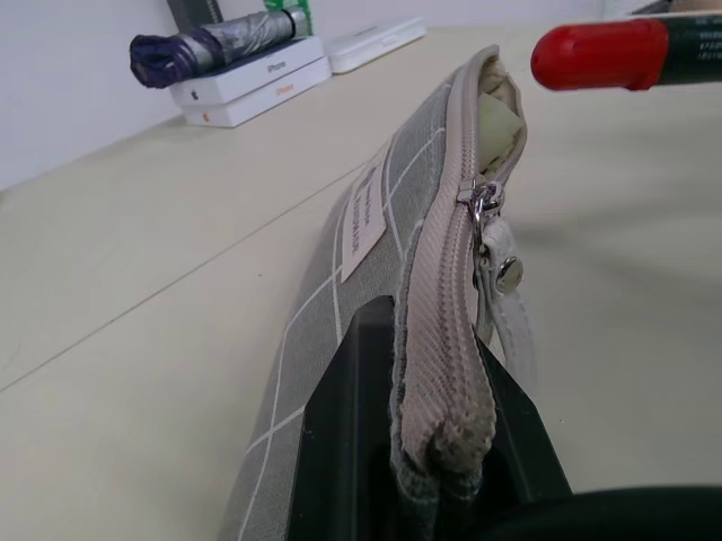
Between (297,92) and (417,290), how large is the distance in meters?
0.520

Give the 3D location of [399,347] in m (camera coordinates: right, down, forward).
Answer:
(0.006, 0.011, 0.067)

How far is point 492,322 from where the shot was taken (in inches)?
3.95

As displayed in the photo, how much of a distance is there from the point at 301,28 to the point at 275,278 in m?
0.457

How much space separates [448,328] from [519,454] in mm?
19

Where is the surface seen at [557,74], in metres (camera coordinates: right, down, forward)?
(0.056, -0.056, 0.124)

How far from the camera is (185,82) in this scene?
18.86 inches

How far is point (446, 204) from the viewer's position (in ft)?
0.278

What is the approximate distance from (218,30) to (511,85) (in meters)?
0.451

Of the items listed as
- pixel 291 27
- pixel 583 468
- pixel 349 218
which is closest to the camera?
pixel 583 468

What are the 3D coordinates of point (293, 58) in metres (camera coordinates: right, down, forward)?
(-0.078, -0.253, 0.522)

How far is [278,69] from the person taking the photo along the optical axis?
508 mm

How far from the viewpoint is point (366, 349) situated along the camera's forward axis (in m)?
0.072

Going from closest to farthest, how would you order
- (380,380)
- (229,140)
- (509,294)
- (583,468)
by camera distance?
(380,380) → (509,294) → (583,468) → (229,140)

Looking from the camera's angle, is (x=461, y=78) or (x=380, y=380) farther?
(x=461, y=78)

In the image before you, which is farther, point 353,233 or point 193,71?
point 193,71

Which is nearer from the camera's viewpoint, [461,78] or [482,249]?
[482,249]

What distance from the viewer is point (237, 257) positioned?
267 millimetres

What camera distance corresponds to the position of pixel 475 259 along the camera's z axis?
82 millimetres

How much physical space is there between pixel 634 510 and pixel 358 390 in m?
0.036

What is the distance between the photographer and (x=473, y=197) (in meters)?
0.086

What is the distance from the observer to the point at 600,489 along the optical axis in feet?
0.380

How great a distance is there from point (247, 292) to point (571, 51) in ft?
0.585
